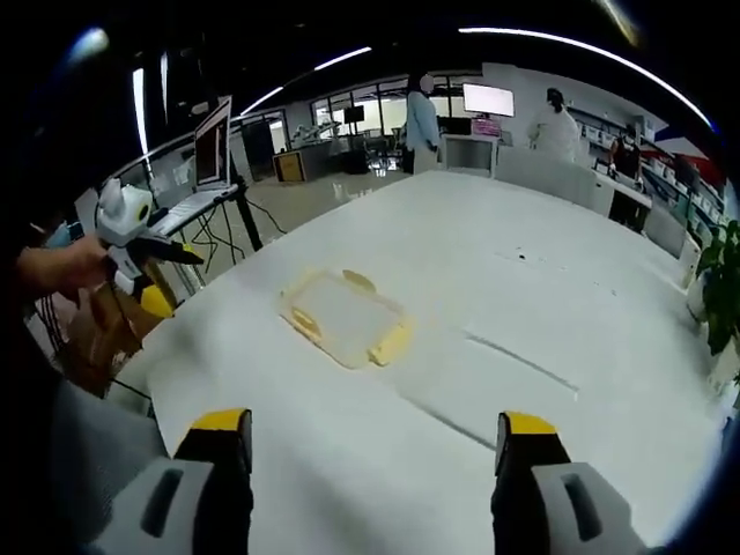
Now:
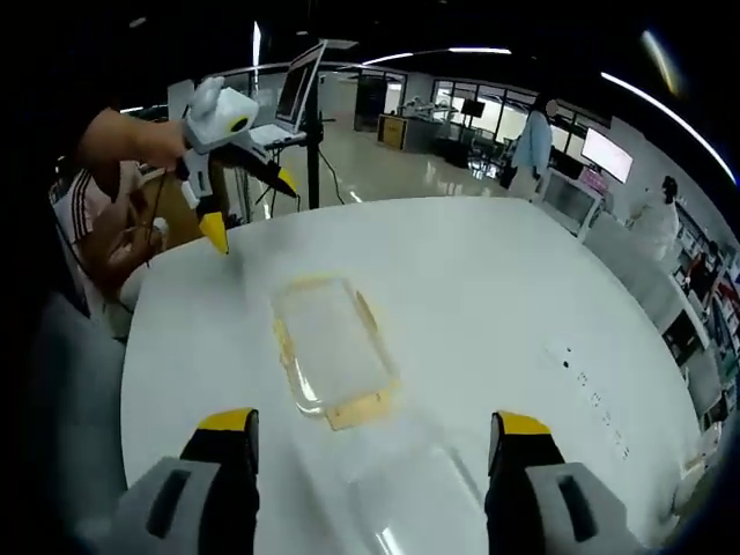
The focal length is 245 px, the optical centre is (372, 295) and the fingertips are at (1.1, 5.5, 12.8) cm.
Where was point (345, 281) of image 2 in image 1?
[329, 274]
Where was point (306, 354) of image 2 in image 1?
[332, 325]
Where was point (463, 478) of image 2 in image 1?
[495, 349]
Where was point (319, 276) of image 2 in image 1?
[312, 275]
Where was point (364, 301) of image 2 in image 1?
[355, 273]
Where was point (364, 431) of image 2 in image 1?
[405, 353]
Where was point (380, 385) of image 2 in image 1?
[398, 319]
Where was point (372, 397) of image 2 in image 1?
[397, 327]
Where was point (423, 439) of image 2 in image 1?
[449, 339]
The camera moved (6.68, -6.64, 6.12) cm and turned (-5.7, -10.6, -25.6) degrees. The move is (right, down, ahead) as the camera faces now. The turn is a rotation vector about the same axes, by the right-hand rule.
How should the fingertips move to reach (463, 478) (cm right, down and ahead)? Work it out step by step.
Same point in image 1: (495, 349)
Lens distortion: too large to triangulate
Depth ≈ 17.1 cm
Right of the camera ≈ 8.6 cm
Down from the camera ≈ 17.2 cm
Offset = (right, down, depth) - fingertips = (8.6, 17.2, 17.1) - (1.1, 5.5, 12.8) = (7.5, 11.7, 4.3) cm
Between the fingers? no
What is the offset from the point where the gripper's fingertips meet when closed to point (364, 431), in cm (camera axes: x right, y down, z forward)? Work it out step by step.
Same point in image 1: (405, 353)
Lens distortion: too large to triangulate
Depth ≈ 20.3 cm
Right of the camera ≈ -0.7 cm
Down from the camera ≈ 12.7 cm
Offset = (right, down, depth) - fingertips = (-0.7, 12.7, 20.3) - (1.1, 5.5, 12.8) = (-1.8, 7.2, 7.5) cm
Between the fingers? no
